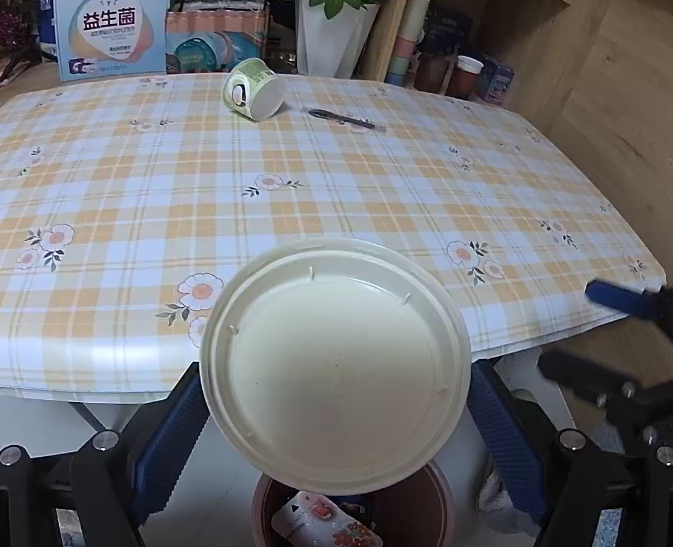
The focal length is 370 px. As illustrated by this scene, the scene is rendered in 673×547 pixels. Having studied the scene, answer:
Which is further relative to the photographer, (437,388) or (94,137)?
(94,137)

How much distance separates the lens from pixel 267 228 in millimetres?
355

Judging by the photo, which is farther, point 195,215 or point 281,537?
point 281,537

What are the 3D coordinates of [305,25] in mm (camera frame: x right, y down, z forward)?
(-63, -490, 617)

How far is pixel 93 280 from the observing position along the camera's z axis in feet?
0.892

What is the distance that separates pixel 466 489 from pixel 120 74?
1162mm

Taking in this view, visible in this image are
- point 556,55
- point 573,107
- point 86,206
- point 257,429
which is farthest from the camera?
point 573,107

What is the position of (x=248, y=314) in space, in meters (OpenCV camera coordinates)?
(-0.031, 0.014, 0.129)

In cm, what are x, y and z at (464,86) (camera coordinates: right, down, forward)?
(31.1, -45.0, 78.1)

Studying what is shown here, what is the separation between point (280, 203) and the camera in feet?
1.256

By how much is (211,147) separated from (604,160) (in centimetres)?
86.6

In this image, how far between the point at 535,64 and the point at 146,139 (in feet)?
2.943

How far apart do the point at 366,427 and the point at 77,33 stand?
877 mm

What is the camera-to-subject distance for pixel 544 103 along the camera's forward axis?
787mm

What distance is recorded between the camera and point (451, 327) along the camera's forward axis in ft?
0.408

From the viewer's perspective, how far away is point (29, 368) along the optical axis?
0.714ft

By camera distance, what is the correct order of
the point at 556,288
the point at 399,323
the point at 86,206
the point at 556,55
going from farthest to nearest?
1. the point at 556,55
2. the point at 556,288
3. the point at 86,206
4. the point at 399,323

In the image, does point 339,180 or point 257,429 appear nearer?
point 257,429

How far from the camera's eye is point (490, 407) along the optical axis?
98 mm

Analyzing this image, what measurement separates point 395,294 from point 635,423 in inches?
4.59

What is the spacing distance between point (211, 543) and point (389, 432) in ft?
2.106

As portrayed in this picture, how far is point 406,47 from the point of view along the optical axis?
2.230 ft

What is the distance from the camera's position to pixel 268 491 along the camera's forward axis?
0.406 m
